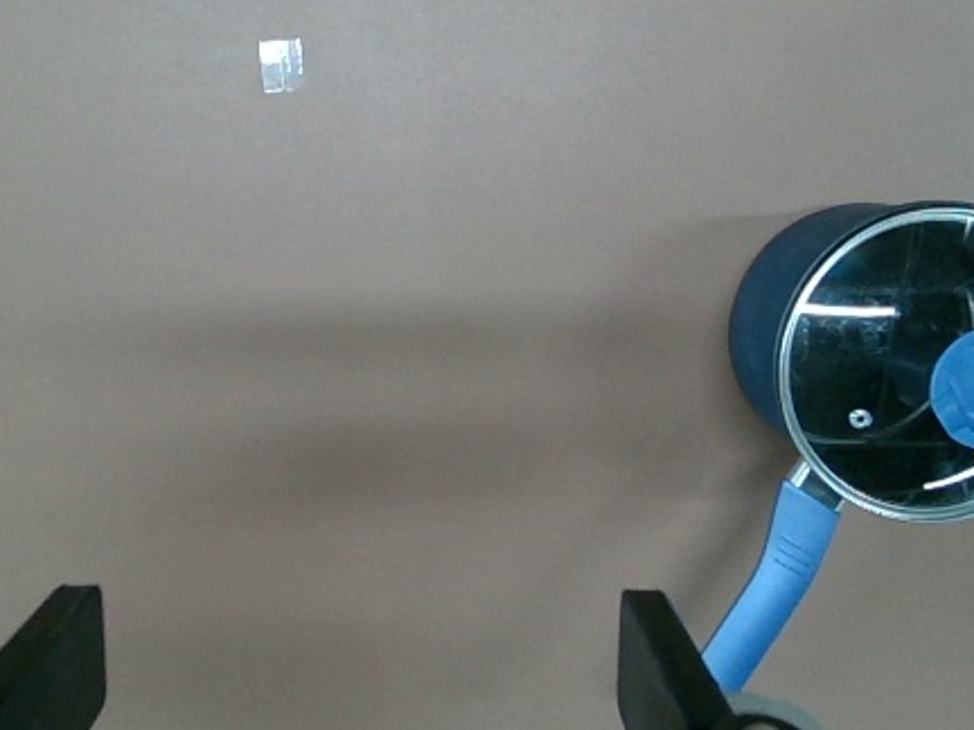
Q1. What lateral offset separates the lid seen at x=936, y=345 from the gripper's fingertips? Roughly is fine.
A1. right: 28 cm

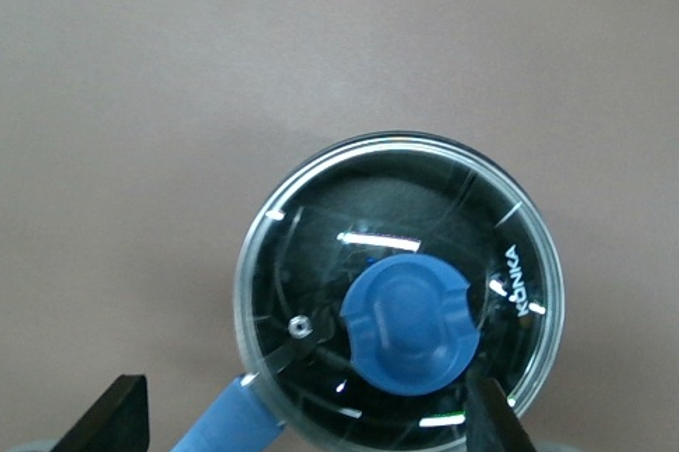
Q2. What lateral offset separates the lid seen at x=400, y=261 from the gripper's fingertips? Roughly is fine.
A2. right: 3 cm

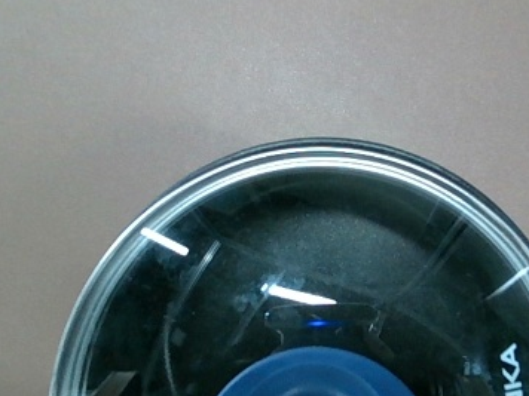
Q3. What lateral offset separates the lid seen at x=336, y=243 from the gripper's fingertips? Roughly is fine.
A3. right: 1 cm

